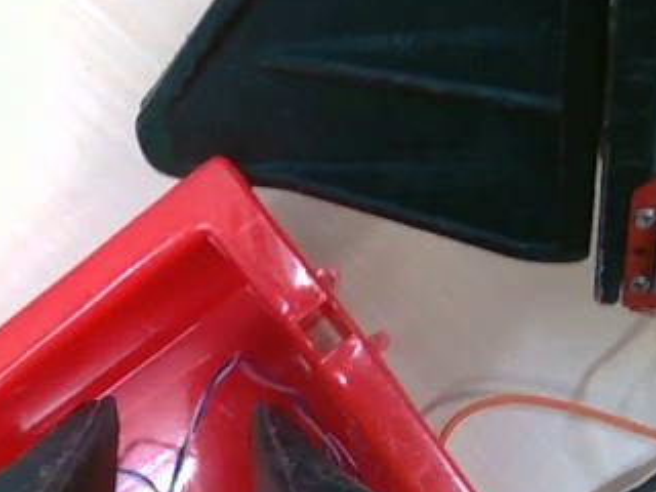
What's the as-the-crow-flies distance from the point at (15,42) to the point at (150,468)? In mm, please.
Answer: 123 millimetres
Checking: how far is the point at (568,294) from the point at (251,224)? In mm, please.
Answer: 112 millimetres
How far off is the point at (115,103) from whoever took this picture? In mm, please.
Answer: 216 millimetres
Depth estimate for the point at (150,468), please. In mm, please.
Answer: 197 millimetres
